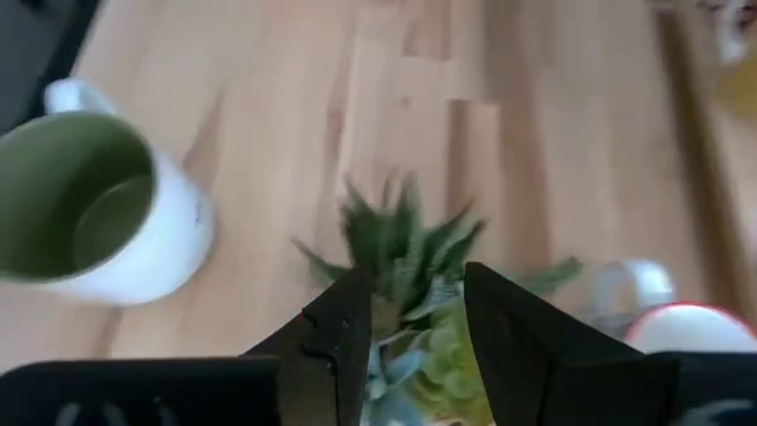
[request] Taking x as the pixel column, increasing rightward, which object would argmin over x return: the plant at pixel [411, 255] or the white mug at pixel [107, 213]?
[reply] the white mug
[request] If a fog effect that thickens with distance were added to this image, which of the plant at pixel [411, 255] or the white mug at pixel [107, 213] would stay more clearly visible?
[reply] the plant
[request] After a horizontal flip of the picture, which one should I tell a viewer is the leftmost, the plant at pixel [411, 255] or the white mug at pixel [107, 213]?
[reply] the plant
